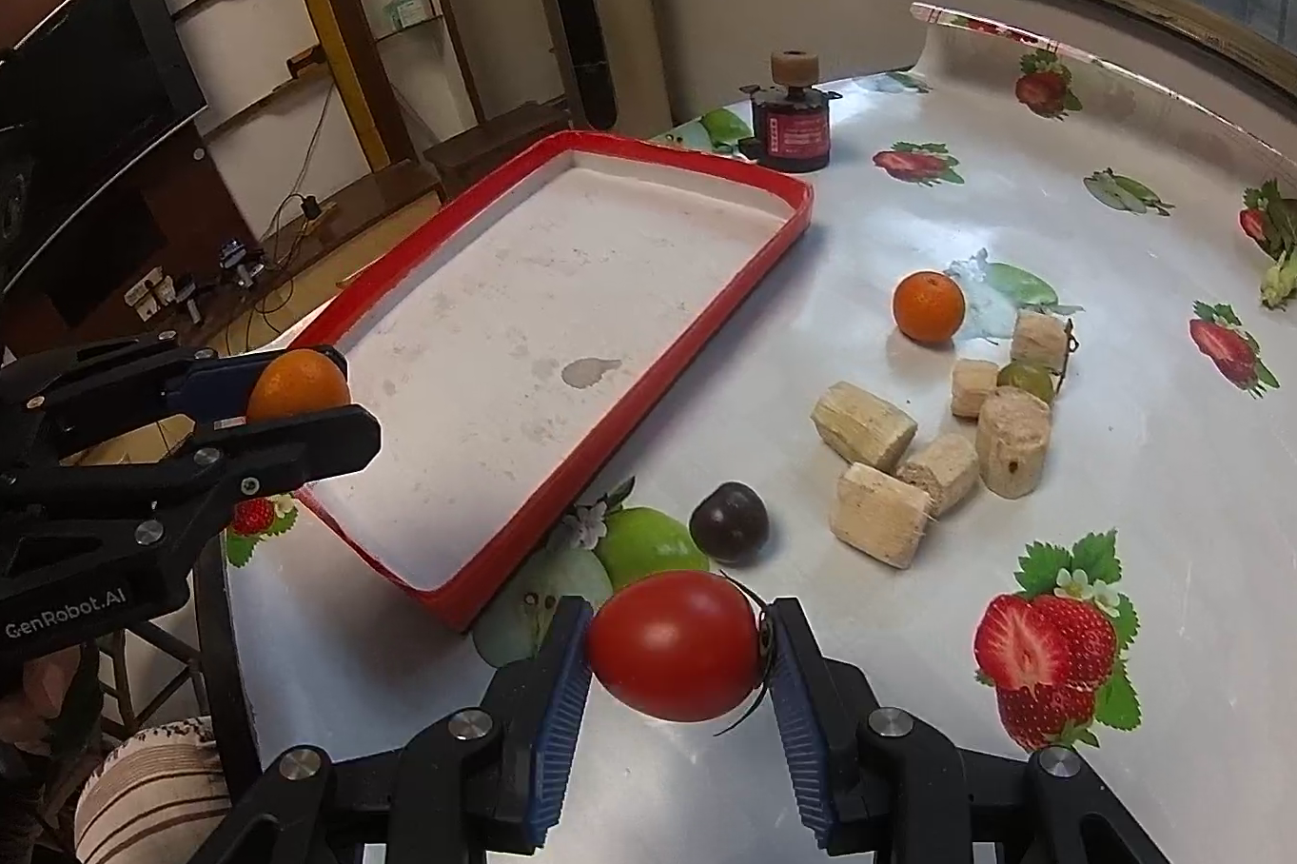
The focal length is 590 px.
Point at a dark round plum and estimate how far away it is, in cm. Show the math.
Position in the image: (731, 522)
Edge pixels: (704, 551), (758, 497)
Apparent span = sqrt((758 - 704)**2 + (551 - 497)**2) = 76 px
Actual span ~ 2.7 cm
Depth = focal length * actual span / apparent span = 590 * 2.7 / 76 = 21.0 cm
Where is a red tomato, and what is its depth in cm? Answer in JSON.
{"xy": [672, 642], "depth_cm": 10.2}
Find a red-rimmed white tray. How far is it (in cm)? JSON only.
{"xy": [519, 333], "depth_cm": 29.9}
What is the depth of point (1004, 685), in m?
0.166
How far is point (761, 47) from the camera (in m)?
1.520
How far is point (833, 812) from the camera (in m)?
0.067
